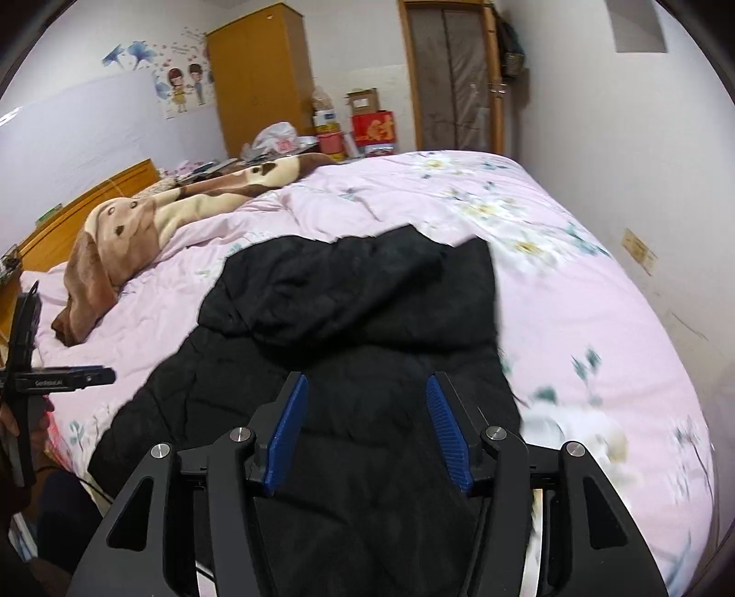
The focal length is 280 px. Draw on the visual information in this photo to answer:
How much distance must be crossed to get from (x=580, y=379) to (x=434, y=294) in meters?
0.211

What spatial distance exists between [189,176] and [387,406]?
1.913 meters

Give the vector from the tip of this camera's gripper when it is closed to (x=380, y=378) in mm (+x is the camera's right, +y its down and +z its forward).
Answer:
(16, 39, 167)

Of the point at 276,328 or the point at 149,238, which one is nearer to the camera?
the point at 276,328

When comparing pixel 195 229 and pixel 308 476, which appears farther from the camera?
pixel 195 229

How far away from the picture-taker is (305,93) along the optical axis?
6.317ft

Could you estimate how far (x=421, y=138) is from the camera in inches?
95.31

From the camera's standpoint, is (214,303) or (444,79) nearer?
(214,303)

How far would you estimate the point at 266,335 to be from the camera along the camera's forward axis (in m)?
0.320

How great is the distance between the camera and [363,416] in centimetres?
26.1

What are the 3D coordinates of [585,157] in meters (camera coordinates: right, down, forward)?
(1.232, -0.838, 1.036)

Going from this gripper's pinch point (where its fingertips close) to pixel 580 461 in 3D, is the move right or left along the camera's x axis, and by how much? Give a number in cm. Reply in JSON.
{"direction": "right", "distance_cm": 5.9}

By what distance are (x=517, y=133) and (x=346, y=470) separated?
2846mm

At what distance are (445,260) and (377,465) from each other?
0.273 meters

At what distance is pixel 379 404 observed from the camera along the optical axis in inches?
10.62

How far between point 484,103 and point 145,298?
323.8 centimetres

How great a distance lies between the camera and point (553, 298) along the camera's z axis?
13.27 inches

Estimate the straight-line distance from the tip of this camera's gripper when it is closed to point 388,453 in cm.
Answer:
13.7

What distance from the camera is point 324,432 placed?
0.254m

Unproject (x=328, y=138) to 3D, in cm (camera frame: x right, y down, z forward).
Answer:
(-33.3, -152.6, 220.2)

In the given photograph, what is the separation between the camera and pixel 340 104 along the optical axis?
86.56 inches

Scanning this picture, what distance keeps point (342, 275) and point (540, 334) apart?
0.265m

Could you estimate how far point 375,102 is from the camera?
82.66 inches

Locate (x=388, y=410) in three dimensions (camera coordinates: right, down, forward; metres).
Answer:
(0.023, 0.100, 0.261)

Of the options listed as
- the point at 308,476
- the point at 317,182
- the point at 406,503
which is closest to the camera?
the point at 406,503

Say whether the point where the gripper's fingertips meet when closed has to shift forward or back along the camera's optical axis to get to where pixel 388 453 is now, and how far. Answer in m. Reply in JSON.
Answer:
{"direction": "forward", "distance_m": 0.097}

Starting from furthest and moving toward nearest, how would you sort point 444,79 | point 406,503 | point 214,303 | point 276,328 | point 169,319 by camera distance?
point 444,79 > point 169,319 > point 214,303 > point 276,328 > point 406,503
